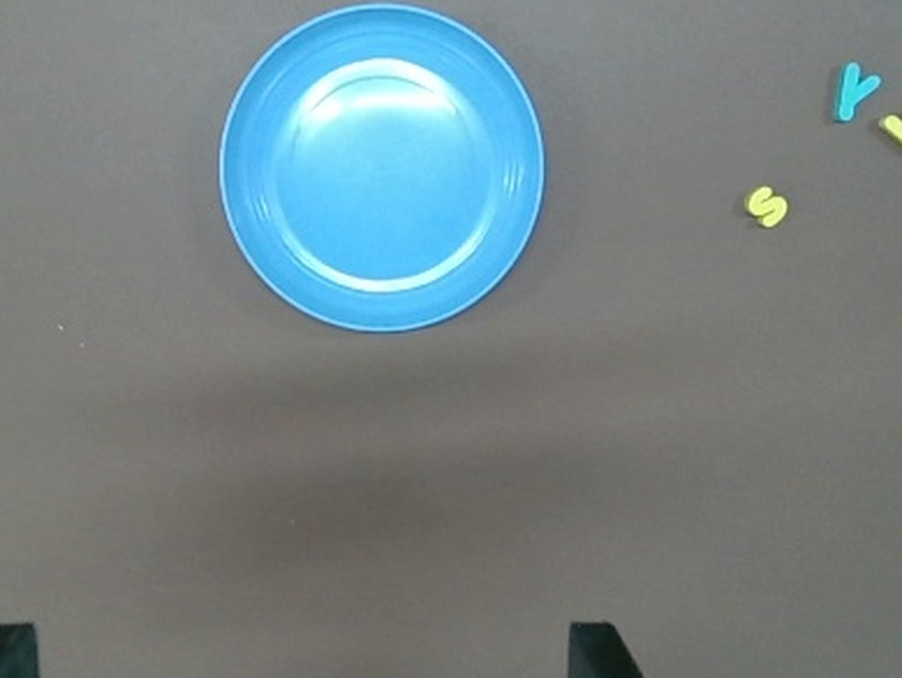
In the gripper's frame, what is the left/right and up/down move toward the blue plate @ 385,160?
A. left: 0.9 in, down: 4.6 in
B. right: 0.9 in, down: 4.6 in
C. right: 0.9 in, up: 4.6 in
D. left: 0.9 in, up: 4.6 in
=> C.
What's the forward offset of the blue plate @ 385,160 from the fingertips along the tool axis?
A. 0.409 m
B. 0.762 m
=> A.
